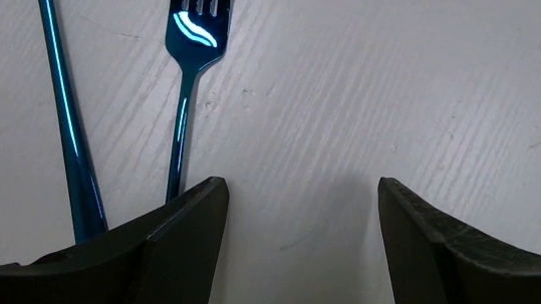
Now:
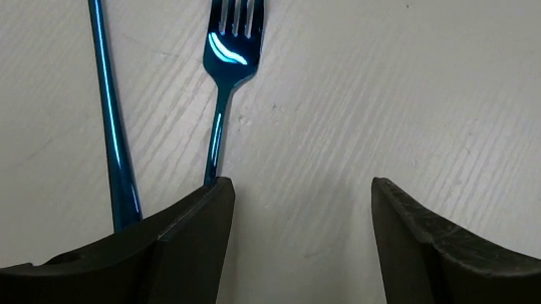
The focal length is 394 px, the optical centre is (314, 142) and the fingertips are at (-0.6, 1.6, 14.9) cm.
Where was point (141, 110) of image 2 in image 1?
[98, 97]
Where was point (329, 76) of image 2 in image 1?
[303, 57]
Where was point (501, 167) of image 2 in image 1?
[485, 151]
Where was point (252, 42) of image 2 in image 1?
[220, 22]
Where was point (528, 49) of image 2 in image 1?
[515, 26]
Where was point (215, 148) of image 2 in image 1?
[181, 137]
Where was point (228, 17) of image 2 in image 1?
out of view
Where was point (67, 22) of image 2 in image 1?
[12, 0]
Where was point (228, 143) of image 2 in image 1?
[195, 131]
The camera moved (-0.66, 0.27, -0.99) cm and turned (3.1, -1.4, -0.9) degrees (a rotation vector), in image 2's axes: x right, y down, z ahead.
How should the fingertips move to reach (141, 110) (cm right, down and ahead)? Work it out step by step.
In image 1: (98, 97)
Lens distortion: small
Corrected for the turn = (98, 97) rotated by (-3.1, 1.4, 0.9) degrees = (112, 116)
Parallax in x = 112 − 141 = -29 px
Pixels from centre = 112 − 314 = -202 px
Depth = (focal length × move right − pixels from centre × move ahead) ÷ parallax = (394 × (-0.66) − (-202) × (-0.99)) ÷ (-29) = (-260.04 − 199.98) ÷ (-29) = -460.02 ÷ (-29) = 15.9 cm
Right of the camera = (x − centre x) × depth ÷ focal length = (141 − 314) × 15.9 ÷ 394 = -7.0 cm
Down from the camera = (y − centre y) × depth ÷ focal length = (110 − 142) × 15.9 ÷ 394 = -1.3 cm
From the fingertips = (right, down, depth) − fingertips = (-7.0, -1.3, 15.9) − (-0.6, 1.6, 14.9) = (-6.4, -2.9, 1.0) cm
Would closing now pinch that exact spot? no
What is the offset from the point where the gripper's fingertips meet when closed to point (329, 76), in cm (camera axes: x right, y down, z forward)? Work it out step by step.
In image 1: (303, 57)
Lens distortion: small
Corrected for the turn = (303, 57) rotated by (-3.1, 1.4, 0.9) degrees = (314, 79)
Parallax in x = 314 − 329 = -15 px
Pixels from centre = 314 − 314 = 0 px
Depth = (focal length × move right − pixels from centre × move ahead) ÷ parallax = (394 × (-0.66) − 0 × (-0.99)) ÷ (-15) = (-260.04 − 0) ÷ (-15) = -260.04 ÷ (-15) = 17.3 cm
Right of the camera = (x − centre x) × depth ÷ focal length = (329 − 314) × 17.3 ÷ 394 = 0.7 cm
Down from the camera = (y − centre y) × depth ÷ focal length = (76 − 142) × 17.3 ÷ 394 = -2.9 cm
From the fingertips = (right, down, depth) − fingertips = (0.7, -2.9, 17.3) − (-0.6, 1.6, 14.9) = (1.3, -4.5, 2.4) cm
Would closing now pinch that exact spot? no
